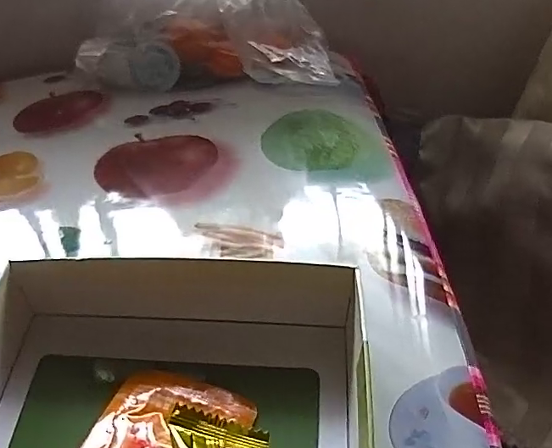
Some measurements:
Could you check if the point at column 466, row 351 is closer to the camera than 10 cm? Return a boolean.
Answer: False
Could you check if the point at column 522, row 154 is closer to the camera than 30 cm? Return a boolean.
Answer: False
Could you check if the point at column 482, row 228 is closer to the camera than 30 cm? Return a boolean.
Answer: False
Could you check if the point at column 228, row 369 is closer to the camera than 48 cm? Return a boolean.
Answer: True
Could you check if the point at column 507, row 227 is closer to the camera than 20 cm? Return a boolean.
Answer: False
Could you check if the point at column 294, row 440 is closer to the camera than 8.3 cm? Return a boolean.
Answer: False
